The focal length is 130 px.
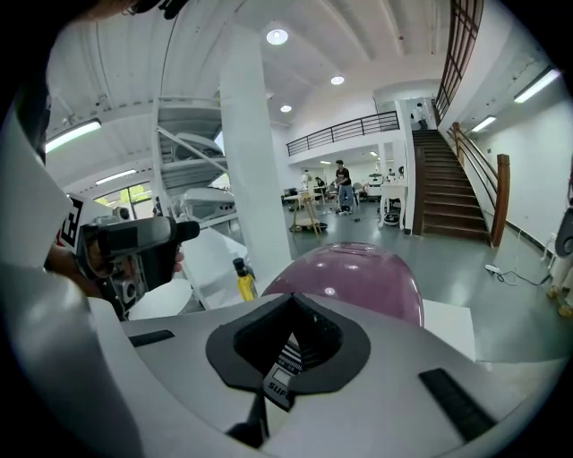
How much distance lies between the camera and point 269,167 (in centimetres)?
81.7

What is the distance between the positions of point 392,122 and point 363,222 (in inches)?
199.96

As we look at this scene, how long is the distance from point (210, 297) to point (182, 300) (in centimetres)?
39.8

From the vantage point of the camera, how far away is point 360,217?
2.956m

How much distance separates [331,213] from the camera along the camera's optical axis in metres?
3.709

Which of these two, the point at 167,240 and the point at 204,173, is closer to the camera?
the point at 167,240

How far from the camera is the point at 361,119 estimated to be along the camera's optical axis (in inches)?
178.29

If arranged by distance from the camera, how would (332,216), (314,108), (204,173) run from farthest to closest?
1. (314,108)
2. (332,216)
3. (204,173)

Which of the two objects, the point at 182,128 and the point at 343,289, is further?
the point at 182,128

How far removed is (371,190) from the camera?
15.286 ft

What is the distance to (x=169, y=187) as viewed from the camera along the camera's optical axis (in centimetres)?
115.9

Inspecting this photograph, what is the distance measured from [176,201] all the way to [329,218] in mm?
2970

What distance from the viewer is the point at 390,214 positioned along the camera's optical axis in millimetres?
2460

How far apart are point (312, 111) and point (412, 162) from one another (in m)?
6.737

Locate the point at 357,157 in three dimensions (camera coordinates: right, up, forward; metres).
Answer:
(3.320, 3.643, 6.147)

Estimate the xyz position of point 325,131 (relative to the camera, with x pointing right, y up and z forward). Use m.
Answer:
(1.598, 4.810, 5.817)

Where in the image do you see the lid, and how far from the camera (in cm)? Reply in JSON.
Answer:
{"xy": [358, 277], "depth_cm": 19.5}

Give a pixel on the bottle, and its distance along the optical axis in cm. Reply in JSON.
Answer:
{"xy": [241, 279], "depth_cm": 39.0}

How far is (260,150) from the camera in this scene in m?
0.760
